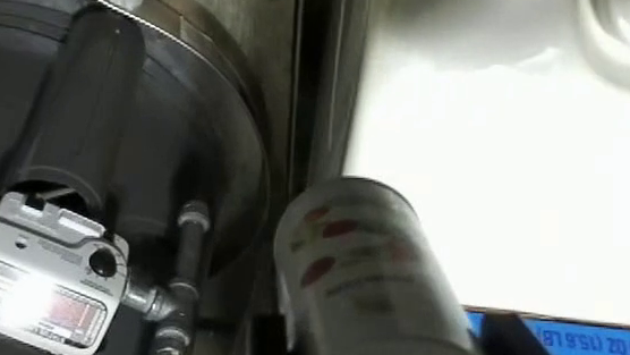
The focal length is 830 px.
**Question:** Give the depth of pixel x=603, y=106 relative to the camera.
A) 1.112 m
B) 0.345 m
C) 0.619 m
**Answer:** B) 0.345 m

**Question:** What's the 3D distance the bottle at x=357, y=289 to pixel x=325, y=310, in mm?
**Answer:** 7 mm

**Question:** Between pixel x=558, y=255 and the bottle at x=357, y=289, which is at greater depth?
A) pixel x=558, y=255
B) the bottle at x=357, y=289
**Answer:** A) pixel x=558, y=255

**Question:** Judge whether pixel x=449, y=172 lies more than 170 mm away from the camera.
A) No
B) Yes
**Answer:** B) Yes

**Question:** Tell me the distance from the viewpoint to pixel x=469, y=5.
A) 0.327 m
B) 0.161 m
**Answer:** A) 0.327 m

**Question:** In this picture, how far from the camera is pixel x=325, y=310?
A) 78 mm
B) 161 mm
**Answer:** B) 161 mm

